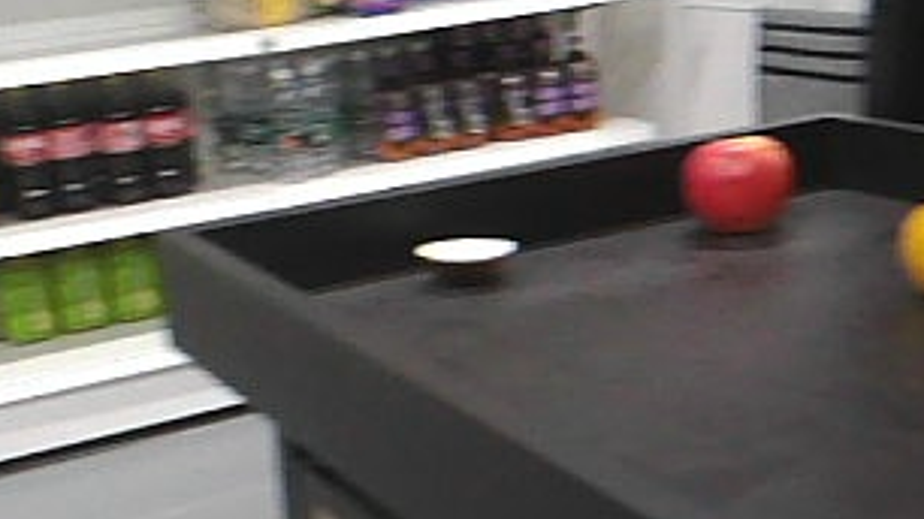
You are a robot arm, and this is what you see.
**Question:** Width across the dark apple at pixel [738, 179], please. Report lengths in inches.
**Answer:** 3.9 inches.

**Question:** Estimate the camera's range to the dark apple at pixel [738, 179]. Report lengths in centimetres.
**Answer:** 132.5 centimetres.

